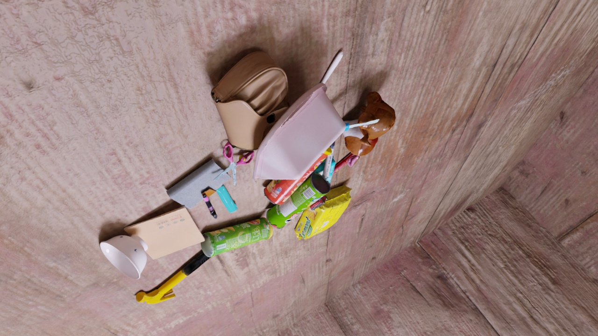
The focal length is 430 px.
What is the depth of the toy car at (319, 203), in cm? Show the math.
Opposite edges: (310, 209), (326, 198)
True size ≈ 6.2 cm
Size in pixels = √((326 - 310)² + (209 - 198)²) = 19 px
Distance = focal length · true size / size in pixels = 430 · 6.2 / 19 = 140.3 cm
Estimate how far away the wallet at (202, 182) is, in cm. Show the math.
Opposite edges: (175, 201), (222, 168)
True size ≈ 13.4 cm
Size in pixels = √((222 - 175)² + (201 - 168)²) = 57 px
Distance = focal length · true size / size in pixels = 430 · 13.4 / 57 = 101.1 cm
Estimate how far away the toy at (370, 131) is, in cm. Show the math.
Opposite edges: (384, 102), (352, 154)
True size ≈ 16.6 cm
Size in pixels = √((384 - 352)² + (154 - 102)²) = 61 px
Distance = focal length · true size / size in pixels = 430 · 16.6 / 61 = 117.0 cm
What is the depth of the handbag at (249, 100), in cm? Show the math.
Opposite edges: (284, 70), (225, 130)
True size ≈ 16.4 cm
Size in pixels = √((284 - 225)² + (130 - 70)²) = 84 px
Distance = focal length · true size / size in pixels = 430 · 16.4 / 84 = 84.0 cm
